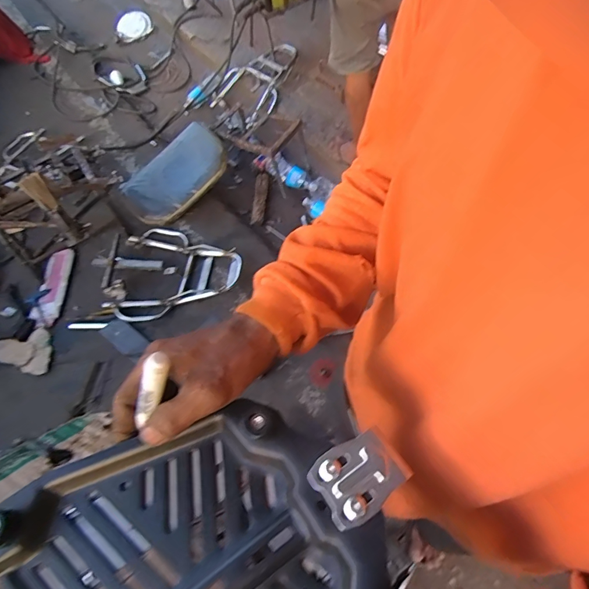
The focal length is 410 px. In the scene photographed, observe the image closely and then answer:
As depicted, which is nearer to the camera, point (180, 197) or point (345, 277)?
point (345, 277)

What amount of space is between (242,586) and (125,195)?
182.3 centimetres

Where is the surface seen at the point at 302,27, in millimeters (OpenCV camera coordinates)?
(47, -1590, 2422)

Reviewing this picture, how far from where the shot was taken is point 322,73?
2031 millimetres

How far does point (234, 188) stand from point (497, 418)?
1838 millimetres

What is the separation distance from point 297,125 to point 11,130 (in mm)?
1470

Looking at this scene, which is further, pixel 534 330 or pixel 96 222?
pixel 96 222

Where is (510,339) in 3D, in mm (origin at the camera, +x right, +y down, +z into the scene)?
(109, 23, 206)

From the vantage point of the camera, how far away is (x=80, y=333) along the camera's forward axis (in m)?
1.475

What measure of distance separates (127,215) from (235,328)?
1643 mm

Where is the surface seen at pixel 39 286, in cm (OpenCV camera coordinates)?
(-99.7, -3.3, 159.1)

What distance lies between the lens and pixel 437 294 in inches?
9.57

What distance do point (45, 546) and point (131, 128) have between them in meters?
2.305

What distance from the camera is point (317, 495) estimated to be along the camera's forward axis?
262mm

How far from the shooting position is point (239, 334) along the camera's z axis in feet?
0.990

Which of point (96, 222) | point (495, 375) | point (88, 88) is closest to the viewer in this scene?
point (495, 375)

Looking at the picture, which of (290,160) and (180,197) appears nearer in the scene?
(180,197)

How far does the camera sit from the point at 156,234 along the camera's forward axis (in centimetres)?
169.7

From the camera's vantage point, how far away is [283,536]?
0.260 meters

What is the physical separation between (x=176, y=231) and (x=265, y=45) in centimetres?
127.7

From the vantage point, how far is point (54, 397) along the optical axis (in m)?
1.352

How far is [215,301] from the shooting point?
59.90 inches

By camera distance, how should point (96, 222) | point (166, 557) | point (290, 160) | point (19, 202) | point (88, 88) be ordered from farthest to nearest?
point (88, 88), point (290, 160), point (96, 222), point (19, 202), point (166, 557)
